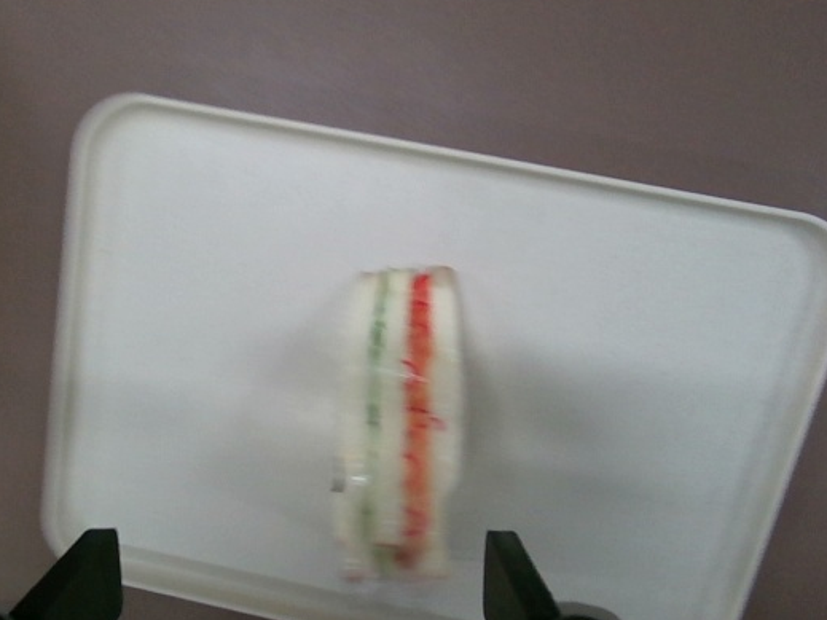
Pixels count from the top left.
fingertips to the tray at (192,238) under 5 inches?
No.
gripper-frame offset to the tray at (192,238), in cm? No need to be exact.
Left 7 centimetres; up 8 centimetres; forward 18 centimetres.
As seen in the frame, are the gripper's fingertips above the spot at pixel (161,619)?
Yes.
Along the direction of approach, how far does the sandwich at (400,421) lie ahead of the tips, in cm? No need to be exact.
10 centimetres.
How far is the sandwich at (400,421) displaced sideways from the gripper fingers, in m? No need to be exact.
Right 0.03 metres.
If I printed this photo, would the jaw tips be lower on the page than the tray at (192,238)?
Yes.
